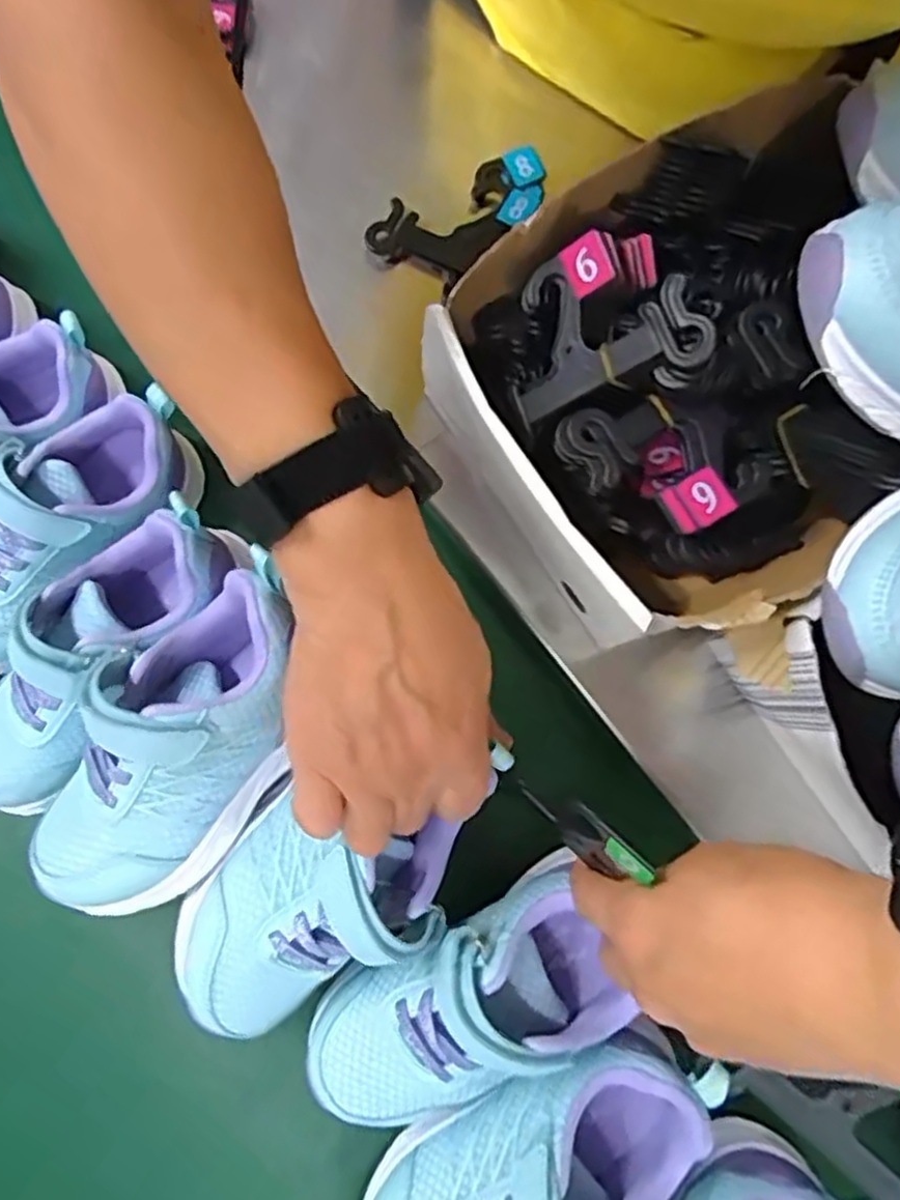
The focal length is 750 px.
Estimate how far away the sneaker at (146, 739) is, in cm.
32.7
